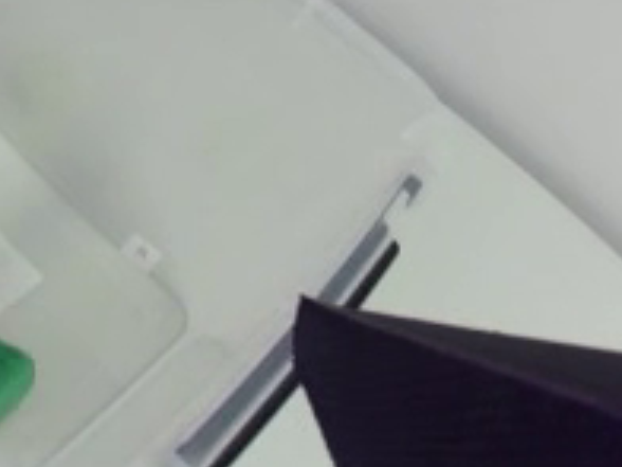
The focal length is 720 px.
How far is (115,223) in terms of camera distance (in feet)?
1.20

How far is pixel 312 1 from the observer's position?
0.25 m

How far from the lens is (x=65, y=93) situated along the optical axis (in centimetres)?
33.7

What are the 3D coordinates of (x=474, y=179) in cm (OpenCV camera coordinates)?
(12.0, -3.6, 51.7)

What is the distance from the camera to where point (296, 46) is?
259 millimetres

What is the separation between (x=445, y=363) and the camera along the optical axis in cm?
7.6

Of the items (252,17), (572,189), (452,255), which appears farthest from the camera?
(572,189)

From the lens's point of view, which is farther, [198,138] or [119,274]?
[119,274]

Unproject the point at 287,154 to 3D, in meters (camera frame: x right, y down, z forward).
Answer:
(-0.009, -0.031, 0.285)

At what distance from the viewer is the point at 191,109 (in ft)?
1.00

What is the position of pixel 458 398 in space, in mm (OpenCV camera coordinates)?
(16, 17, 74)

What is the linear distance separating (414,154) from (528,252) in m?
0.30

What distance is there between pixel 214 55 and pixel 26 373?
6.09 inches

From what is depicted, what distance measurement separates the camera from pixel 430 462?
0.08 meters

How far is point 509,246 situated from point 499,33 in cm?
15.0

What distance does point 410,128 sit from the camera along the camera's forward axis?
245 mm

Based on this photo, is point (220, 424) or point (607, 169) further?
point (607, 169)

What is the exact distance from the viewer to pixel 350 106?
25.8 cm

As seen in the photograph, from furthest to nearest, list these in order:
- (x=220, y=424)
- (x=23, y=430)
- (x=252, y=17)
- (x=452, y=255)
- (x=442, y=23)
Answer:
(x=442, y=23)
(x=452, y=255)
(x=23, y=430)
(x=252, y=17)
(x=220, y=424)

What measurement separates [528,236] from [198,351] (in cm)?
27.3

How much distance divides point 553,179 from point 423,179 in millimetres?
371

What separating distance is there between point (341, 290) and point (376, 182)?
55mm

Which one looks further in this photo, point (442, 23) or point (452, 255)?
point (442, 23)
